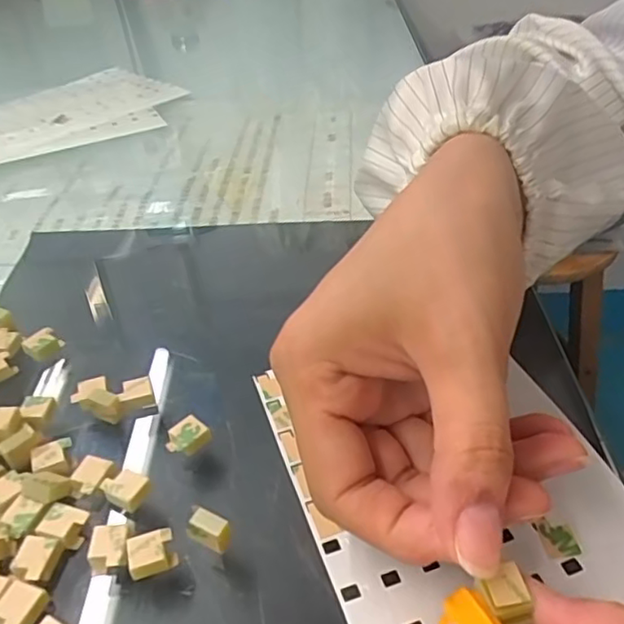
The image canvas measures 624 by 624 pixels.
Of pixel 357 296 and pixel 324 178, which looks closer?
pixel 357 296

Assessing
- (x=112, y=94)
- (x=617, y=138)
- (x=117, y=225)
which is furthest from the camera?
(x=112, y=94)

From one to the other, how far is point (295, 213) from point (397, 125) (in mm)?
97

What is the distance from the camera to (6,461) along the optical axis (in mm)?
195

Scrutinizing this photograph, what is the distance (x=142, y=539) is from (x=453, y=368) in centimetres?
10.0

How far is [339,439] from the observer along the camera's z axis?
160mm

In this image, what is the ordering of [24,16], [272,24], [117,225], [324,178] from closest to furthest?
1. [117,225]
2. [324,178]
3. [24,16]
4. [272,24]

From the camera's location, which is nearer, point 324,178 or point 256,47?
point 324,178

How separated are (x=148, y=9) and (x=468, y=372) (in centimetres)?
71.7

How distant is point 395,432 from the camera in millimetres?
183

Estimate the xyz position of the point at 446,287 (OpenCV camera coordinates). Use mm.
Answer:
(35, -6, 158)

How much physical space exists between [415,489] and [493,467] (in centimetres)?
3.2

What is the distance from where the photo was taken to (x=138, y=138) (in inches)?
15.83

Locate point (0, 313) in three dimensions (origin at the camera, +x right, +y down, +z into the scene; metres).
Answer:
(-0.127, 0.000, 0.248)

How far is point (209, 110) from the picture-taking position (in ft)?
1.44

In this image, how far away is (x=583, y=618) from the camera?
0.14m

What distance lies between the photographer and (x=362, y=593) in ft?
0.54

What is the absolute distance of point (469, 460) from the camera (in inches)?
5.60

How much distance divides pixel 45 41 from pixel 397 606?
0.82 m

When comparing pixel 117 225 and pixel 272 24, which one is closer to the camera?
pixel 117 225

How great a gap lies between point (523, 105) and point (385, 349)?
118 mm

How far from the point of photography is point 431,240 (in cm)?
16.5

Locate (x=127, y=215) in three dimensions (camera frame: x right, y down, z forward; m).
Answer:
(-0.101, -0.053, 0.332)
